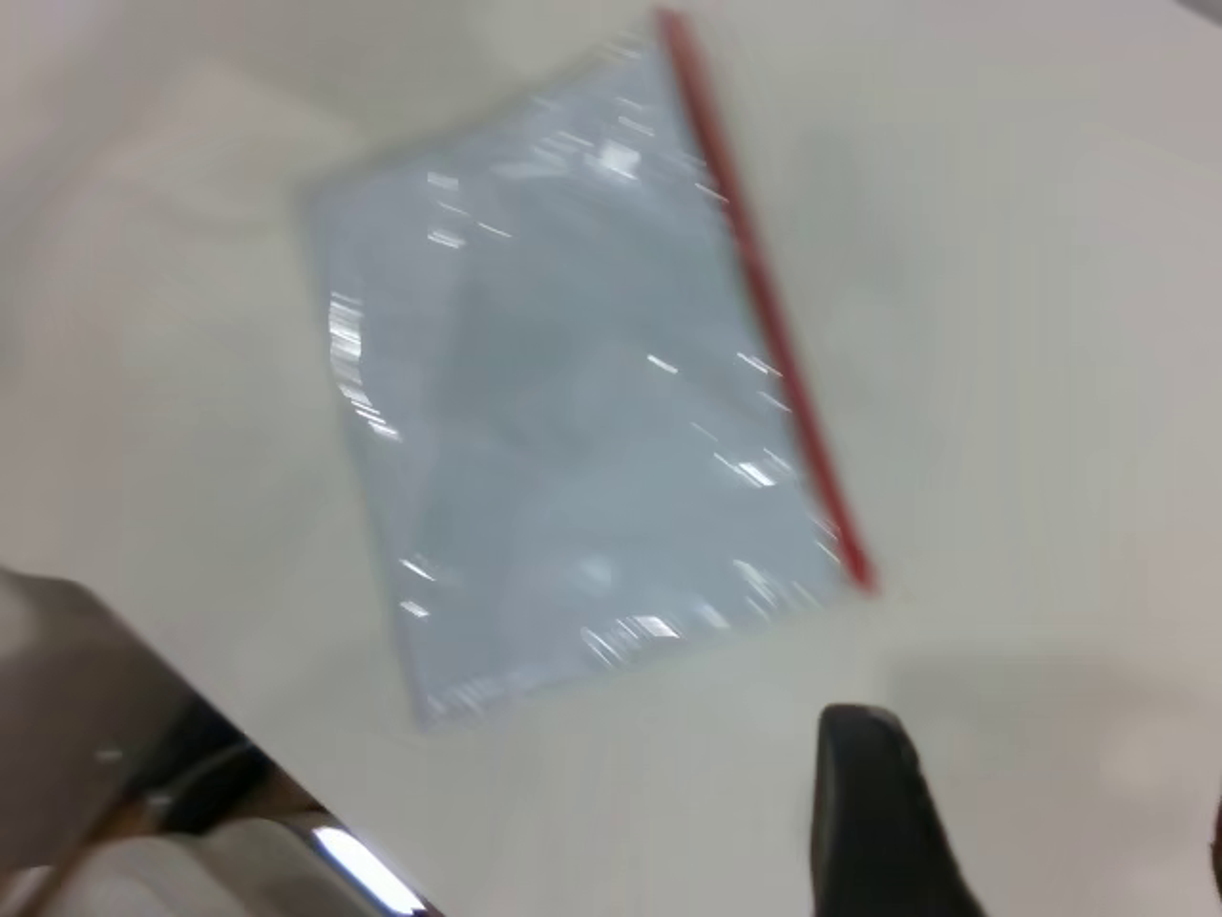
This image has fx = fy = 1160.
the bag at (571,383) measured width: 9.2 in
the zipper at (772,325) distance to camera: 22.7 in
